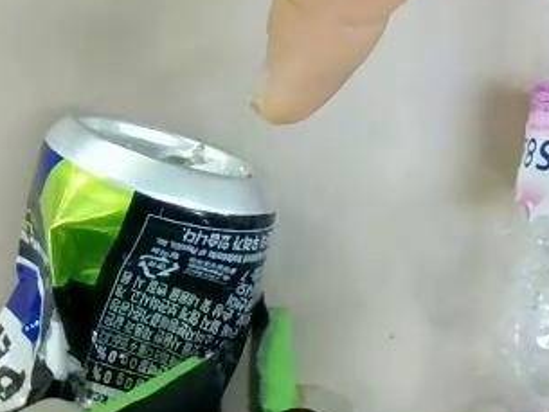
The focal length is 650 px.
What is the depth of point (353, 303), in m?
0.175
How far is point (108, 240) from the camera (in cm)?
12.4
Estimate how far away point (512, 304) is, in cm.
17.7
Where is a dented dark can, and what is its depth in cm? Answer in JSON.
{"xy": [148, 227], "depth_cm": 12.3}
